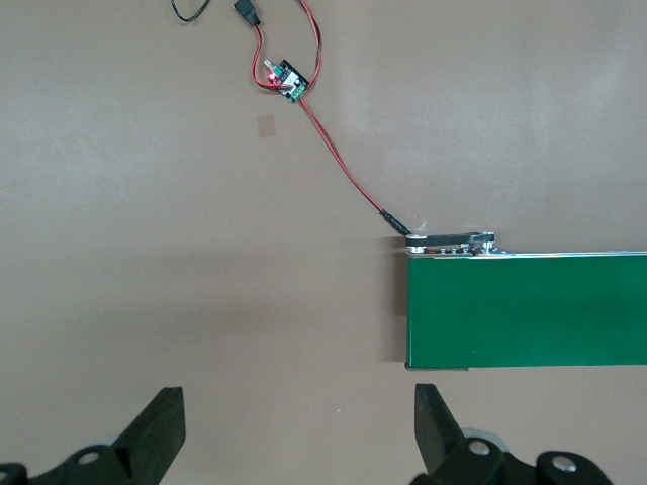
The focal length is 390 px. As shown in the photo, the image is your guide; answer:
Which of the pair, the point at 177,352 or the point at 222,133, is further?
the point at 177,352

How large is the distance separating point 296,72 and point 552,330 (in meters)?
0.478

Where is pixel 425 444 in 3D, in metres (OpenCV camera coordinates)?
(0.034, 0.069, 0.136)

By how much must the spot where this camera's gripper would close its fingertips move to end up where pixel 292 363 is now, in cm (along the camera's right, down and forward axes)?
(-4.1, 11.4, 43.0)

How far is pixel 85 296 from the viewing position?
23.08 inches

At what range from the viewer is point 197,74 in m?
0.534

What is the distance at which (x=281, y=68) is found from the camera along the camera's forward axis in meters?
0.521

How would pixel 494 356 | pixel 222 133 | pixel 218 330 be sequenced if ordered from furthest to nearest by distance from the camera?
pixel 218 330 → pixel 222 133 → pixel 494 356

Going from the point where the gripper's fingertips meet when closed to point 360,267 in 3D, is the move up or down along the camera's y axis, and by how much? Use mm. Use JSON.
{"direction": "up", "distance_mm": 33}

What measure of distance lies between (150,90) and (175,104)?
40 millimetres

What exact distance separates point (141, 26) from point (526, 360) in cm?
68.0

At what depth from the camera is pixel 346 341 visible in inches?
23.10

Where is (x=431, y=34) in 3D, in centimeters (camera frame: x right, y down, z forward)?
(13.9, -28.3, 51.9)

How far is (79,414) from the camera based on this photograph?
61.6 centimetres

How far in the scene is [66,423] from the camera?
61.9 centimetres

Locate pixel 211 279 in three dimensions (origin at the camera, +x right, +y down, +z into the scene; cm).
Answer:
(-16.9, 4.8, 57.7)

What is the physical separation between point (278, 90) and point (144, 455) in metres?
0.500

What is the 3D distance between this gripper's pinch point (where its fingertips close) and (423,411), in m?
0.052

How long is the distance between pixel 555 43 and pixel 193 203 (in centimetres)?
53.9

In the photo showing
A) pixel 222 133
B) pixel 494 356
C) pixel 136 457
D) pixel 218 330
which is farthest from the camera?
pixel 218 330

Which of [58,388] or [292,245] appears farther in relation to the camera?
[58,388]

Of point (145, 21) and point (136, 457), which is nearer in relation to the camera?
point (136, 457)

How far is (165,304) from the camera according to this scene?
23.04 inches

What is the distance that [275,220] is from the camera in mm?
562

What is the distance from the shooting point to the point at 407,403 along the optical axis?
0.600 m

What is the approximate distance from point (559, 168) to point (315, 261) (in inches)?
14.36

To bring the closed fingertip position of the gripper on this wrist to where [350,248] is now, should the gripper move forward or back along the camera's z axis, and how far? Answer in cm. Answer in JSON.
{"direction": "forward", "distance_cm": 40.1}
